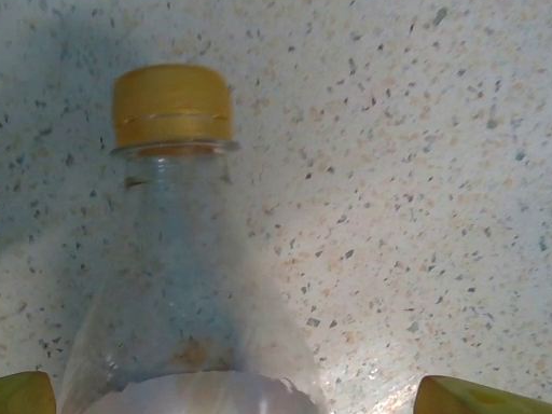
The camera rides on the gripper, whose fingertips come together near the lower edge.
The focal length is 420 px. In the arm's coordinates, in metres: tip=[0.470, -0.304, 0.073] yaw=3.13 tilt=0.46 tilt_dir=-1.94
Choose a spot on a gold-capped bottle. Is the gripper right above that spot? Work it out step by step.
Gold-capped bottle: at (190, 298)
Going straight down, the gripper lands at: (233, 397)
Gap right in the picture ~ -0.006 m
Gap up in the picture ~ 0.013 m
Picture right, in the arm's axes = (cos(yaw), sin(yaw)) = (cos(3.13), sin(3.13)) = (-1.000, 0.012)
Picture up, in the arm's axes = (-sin(yaw), cos(yaw)) = (-0.012, -1.000)
Move = gap right * picture right + gap up * picture up = -0.006 * (-1.000, 0.012) + 0.013 * (-0.012, -1.000) = (0.006, -0.013) m
New position = tip + move = (0.470, -0.304) + (0.006, -0.013) = (0.476, -0.317) m
Length of the move = sqrt(0.006**2 + (-0.013)**2) = 0.014 m
Lined up (within 0.02 m)? 0.014 < 0.02, so yes
